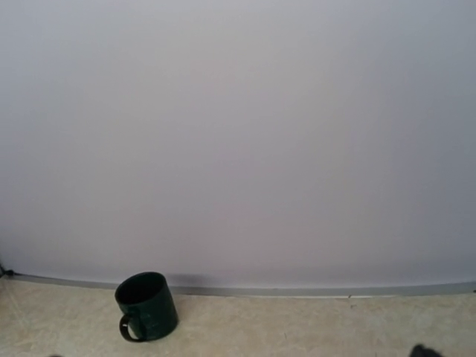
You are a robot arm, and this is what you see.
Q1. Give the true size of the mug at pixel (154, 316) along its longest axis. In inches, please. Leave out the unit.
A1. 4

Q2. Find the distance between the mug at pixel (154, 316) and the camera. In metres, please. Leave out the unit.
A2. 0.58

